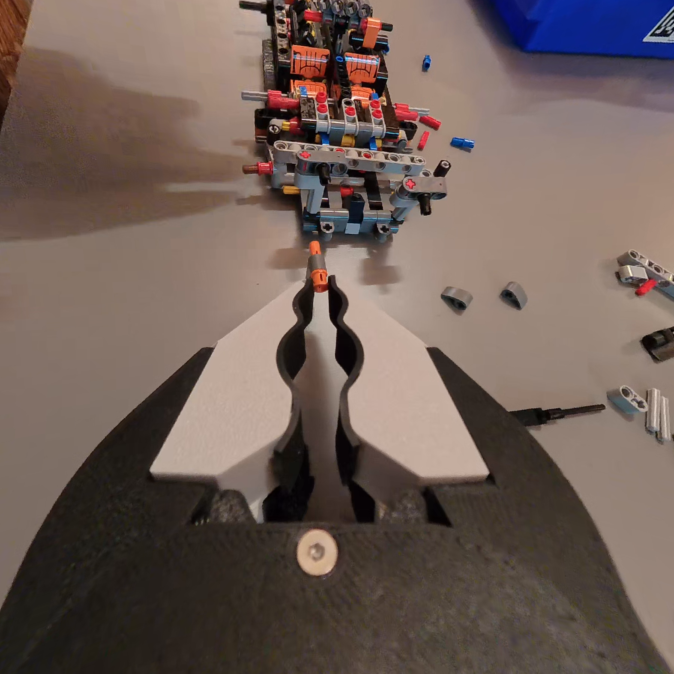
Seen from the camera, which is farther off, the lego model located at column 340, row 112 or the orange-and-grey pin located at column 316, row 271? The lego model is further.
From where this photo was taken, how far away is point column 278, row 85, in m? Approximately 0.213 m.
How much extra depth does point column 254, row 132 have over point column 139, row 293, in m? I'd say 0.049 m.
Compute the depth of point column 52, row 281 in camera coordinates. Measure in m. About 0.158 m from the camera.
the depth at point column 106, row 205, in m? It's about 0.177 m away.
